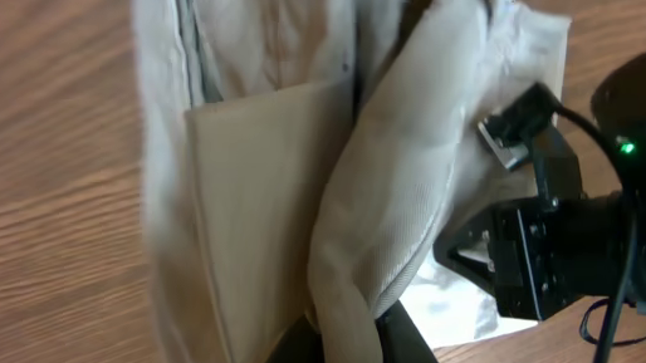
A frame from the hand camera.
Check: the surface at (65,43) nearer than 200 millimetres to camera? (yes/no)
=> No.
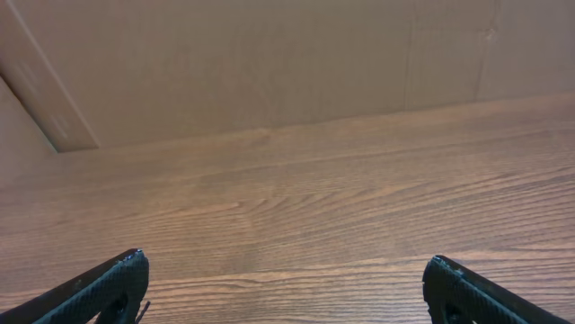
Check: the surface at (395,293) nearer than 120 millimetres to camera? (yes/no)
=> No.
